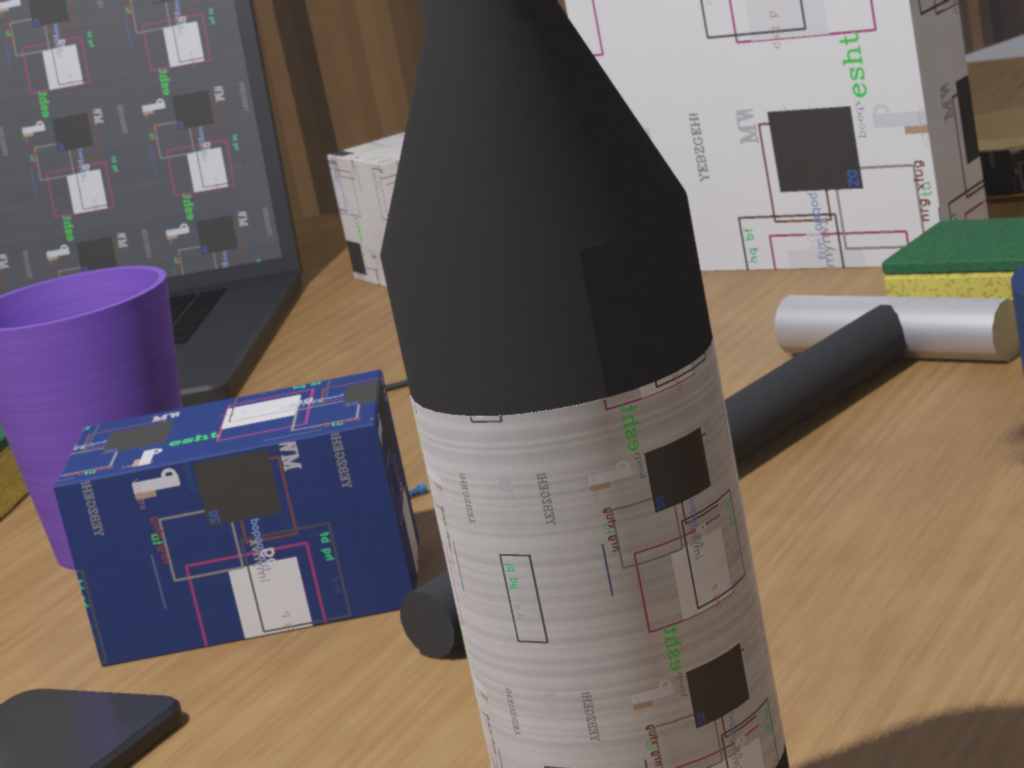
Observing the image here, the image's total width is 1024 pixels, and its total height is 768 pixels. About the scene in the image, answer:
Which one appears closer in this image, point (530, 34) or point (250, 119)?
point (530, 34)

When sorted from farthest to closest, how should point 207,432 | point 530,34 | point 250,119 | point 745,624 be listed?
point 250,119
point 207,432
point 745,624
point 530,34

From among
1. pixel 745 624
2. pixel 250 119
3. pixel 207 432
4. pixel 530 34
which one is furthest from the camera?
pixel 250 119

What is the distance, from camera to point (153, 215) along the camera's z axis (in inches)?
54.12

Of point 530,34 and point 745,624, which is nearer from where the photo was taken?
point 530,34

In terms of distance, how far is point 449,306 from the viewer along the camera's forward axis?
53.2 cm

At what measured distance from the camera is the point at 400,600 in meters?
0.843

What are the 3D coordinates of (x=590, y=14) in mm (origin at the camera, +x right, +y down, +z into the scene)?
(41, -194, 1209)

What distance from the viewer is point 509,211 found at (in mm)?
524

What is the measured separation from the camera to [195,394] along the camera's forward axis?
1.155 meters

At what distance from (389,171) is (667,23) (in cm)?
19.3

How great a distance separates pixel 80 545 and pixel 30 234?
586 millimetres

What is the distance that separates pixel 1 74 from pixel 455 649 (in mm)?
700

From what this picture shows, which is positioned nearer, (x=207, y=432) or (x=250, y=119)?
(x=207, y=432)

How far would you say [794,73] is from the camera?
1.153 m

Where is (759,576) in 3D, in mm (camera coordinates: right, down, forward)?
(87, 68, 808)

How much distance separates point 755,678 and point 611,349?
9.9 cm

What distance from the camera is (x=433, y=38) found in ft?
1.763

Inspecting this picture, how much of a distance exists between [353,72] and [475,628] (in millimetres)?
4159

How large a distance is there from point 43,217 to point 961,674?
821 mm

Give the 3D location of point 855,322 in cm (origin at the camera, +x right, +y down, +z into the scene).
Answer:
(14.8, -2.6, 99.1)

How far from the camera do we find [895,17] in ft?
3.646

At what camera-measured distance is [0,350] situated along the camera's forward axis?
36.20 inches
